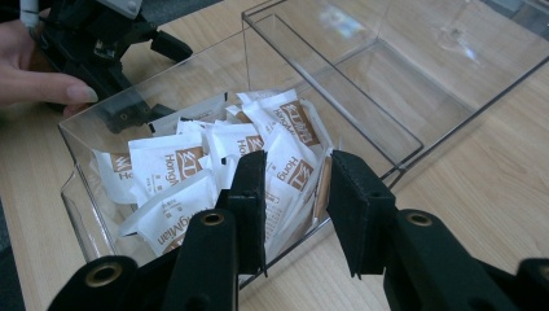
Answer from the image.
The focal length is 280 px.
- Locate any sachets and estimate the distance from the camera (millimeters).
= column 175, row 161, 196 mm
